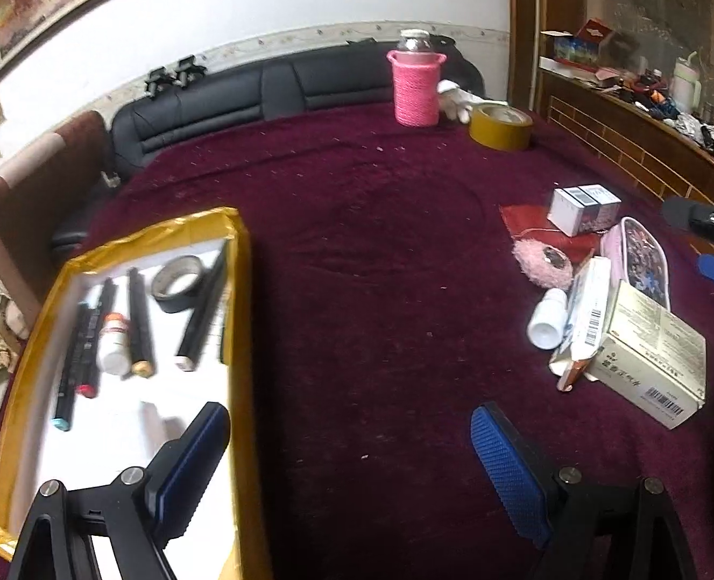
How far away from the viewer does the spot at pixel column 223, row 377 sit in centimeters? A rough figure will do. 21
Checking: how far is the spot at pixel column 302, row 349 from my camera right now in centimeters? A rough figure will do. 23
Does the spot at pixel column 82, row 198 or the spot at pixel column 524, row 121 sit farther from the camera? spot at pixel column 82, row 198
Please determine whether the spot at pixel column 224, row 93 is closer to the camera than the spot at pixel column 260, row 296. No
